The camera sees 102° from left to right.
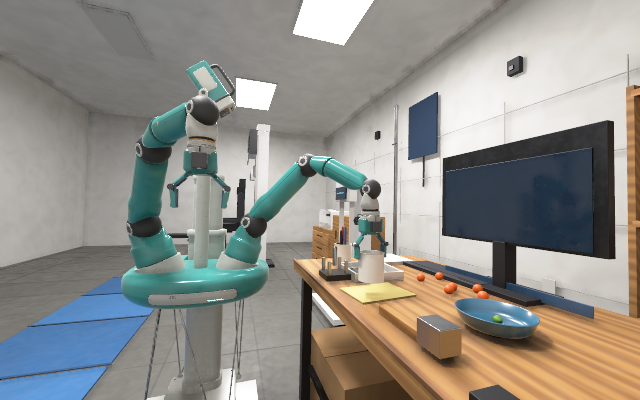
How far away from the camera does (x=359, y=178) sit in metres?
0.892

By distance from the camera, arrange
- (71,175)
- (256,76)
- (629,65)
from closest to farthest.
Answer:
(629,65), (256,76), (71,175)

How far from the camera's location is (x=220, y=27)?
129.57 inches

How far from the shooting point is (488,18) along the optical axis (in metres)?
2.975

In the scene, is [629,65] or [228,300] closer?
[228,300]

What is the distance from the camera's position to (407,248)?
425.0 centimetres

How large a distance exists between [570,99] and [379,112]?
328.3 centimetres

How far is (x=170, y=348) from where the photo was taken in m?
1.908

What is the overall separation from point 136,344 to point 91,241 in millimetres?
6098

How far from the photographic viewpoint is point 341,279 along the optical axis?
1.081 m

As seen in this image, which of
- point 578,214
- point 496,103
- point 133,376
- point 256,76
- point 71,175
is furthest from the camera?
point 71,175

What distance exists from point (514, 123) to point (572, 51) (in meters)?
0.674

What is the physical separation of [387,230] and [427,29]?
10.232ft

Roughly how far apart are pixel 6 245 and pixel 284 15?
220.78 inches

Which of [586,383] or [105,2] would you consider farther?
[105,2]

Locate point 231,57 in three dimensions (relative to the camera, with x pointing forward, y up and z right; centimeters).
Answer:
(395.1, 216.0, -134.1)

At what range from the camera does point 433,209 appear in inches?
146.26

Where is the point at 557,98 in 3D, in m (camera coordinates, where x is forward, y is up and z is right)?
(2.305, 0.897, 2.100)

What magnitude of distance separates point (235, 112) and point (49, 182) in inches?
153.85

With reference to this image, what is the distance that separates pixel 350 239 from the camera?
8.368 ft

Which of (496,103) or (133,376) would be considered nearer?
(133,376)

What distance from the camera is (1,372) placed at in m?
1.574

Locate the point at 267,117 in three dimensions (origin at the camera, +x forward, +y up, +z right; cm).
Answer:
(657.4, 208.0, -132.4)
